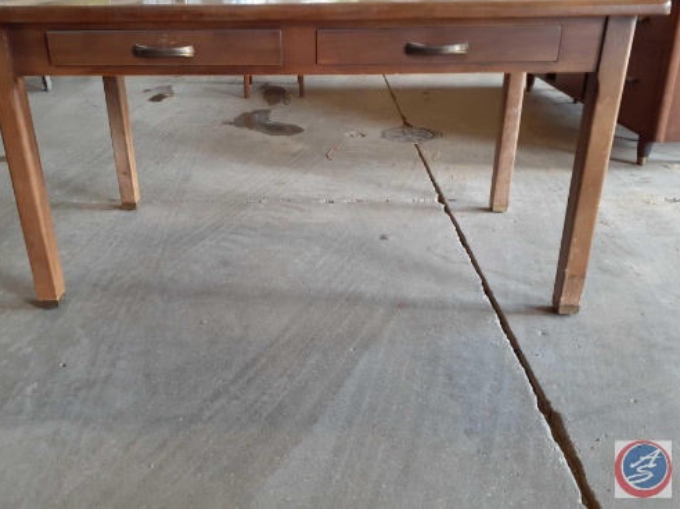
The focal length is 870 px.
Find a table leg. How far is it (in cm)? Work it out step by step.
Pixel: (592, 161)
Endpoints: (561, 313), (619, 17)
Size in the image = √((619 − 561)² + (313 − 17)²) = 302 px
True size ≈ 69.4 cm
Distance = focal length × true size / size in the image = 870 × 69.4 / 302 = 199.9 cm
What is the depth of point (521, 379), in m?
1.93
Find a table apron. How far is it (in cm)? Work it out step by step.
Pixel: (303, 50)
Endpoints: (15, 50), (597, 44)
Size in the image = √((597 − 15)² + (50 − 44)²) = 582 px
True size ≈ 127.4 cm
Distance = focal length × true size / size in the image = 870 × 127.4 / 582 = 190.4 cm
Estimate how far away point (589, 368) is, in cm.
195.6
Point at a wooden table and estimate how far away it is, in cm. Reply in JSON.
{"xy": [312, 50], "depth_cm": 190.5}
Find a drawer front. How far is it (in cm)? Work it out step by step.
Pixel: (436, 38)
Endpoints: (317, 46), (558, 43)
Size in the image = √((558 − 317)² + (46 − 43)²) = 241 px
True size ≈ 52.3 cm
Distance = focal length × true size / size in the image = 870 × 52.3 / 241 = 188.8 cm
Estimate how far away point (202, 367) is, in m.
1.98
